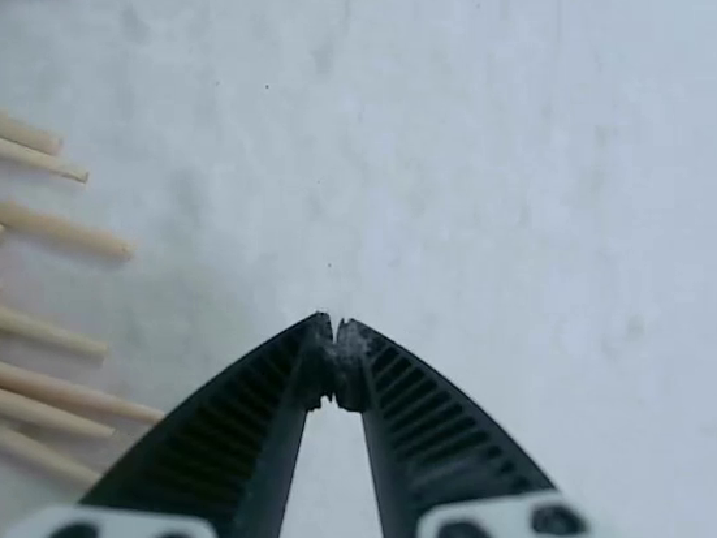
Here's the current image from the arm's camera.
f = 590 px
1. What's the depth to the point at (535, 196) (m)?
0.190m
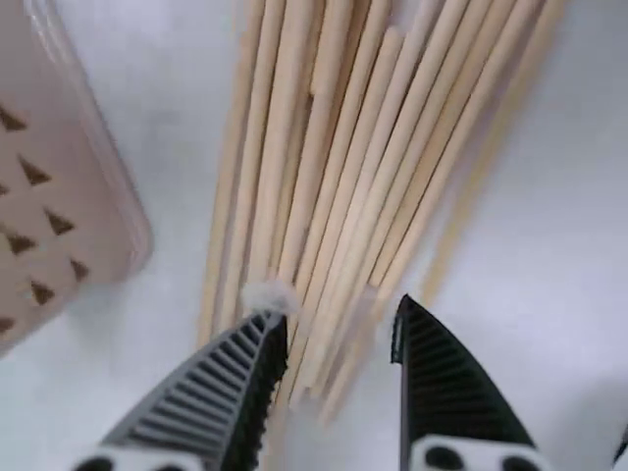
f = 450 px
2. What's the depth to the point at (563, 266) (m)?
0.164m
